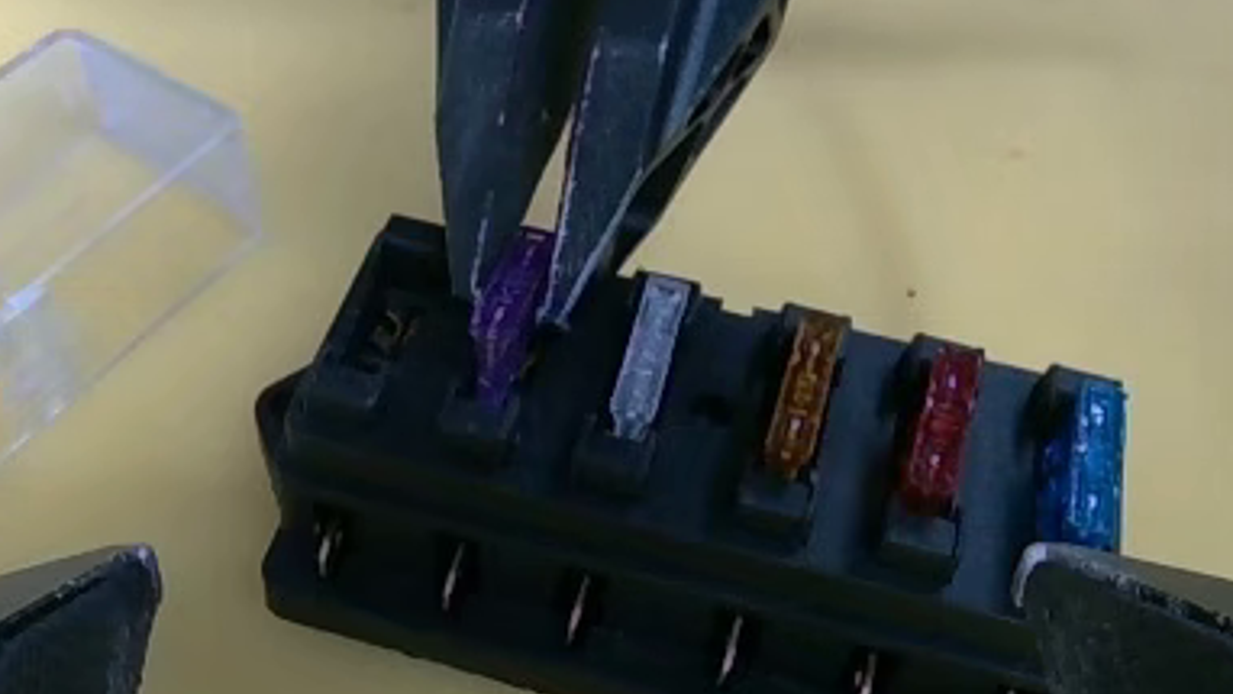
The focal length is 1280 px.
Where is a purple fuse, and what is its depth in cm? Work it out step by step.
Location: (508, 311)
Edge pixels: (483, 401), (528, 229)
Apparent size = √((528 - 483)² + (401 - 229)²) = 178 px
Real size ≈ 2.1 cm
Distance from the camera = focal length × real size / apparent size = 1280 × 2.1 / 178 = 15.1 cm
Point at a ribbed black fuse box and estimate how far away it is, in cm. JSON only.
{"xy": [808, 621], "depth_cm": 13.6}
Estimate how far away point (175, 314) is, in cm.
18.2
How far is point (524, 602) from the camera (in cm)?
15.0
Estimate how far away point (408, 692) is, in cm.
15.1
